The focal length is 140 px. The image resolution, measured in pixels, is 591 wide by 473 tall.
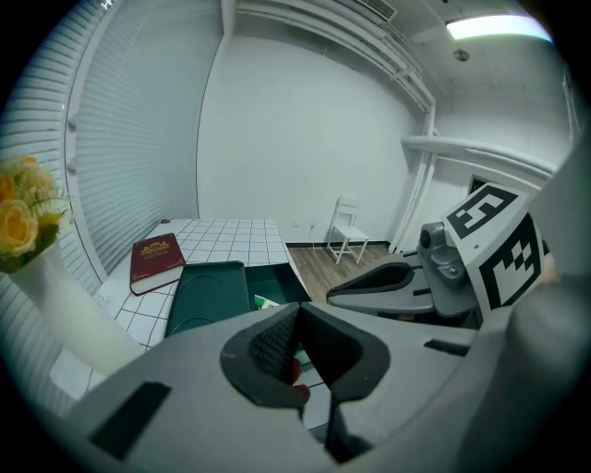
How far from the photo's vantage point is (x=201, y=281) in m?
0.25

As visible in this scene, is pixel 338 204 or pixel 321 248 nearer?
pixel 338 204

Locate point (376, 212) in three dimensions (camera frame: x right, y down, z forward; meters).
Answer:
(1.352, -0.415, 2.166)

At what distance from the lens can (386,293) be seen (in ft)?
0.34

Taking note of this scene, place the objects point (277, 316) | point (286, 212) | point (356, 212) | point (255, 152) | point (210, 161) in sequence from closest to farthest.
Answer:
point (277, 316), point (210, 161), point (255, 152), point (286, 212), point (356, 212)

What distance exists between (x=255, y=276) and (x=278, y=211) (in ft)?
4.69

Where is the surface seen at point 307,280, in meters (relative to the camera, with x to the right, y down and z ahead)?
(0.125, 0.489, 1.503)

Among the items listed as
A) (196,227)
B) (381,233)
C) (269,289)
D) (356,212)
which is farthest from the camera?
(381,233)

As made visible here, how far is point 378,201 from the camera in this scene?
2.08 meters

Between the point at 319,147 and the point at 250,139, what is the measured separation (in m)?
0.78

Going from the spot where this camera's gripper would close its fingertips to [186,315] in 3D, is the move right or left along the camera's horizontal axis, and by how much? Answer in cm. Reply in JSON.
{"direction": "left", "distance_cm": 19.0}

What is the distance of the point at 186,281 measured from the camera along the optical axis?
236 mm

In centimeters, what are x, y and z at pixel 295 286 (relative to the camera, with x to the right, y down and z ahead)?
(-0.4, 12.5, 33.3)

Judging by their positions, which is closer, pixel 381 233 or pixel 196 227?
pixel 196 227

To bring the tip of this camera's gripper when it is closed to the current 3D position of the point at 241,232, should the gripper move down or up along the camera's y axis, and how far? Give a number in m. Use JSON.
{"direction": "up", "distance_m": 0.072}

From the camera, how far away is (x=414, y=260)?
12.3cm

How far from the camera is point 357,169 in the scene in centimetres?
173.8

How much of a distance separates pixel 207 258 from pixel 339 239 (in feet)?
6.66

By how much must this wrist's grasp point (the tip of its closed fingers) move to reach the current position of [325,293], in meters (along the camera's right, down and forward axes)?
(0.290, 0.536, 1.257)

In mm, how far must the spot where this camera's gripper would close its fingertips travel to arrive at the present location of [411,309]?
83

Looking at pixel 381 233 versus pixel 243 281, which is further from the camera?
pixel 381 233

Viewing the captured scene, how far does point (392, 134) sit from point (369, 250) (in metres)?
1.98

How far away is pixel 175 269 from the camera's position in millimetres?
292

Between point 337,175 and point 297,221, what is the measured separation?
0.80 metres

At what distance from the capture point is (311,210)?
6.028 ft

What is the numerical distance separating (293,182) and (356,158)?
0.95 m

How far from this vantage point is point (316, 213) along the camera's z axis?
1880mm
